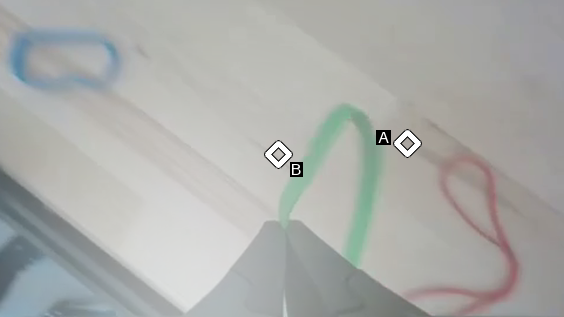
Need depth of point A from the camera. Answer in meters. 0.224
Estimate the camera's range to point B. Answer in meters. 0.230
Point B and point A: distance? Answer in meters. 0.073
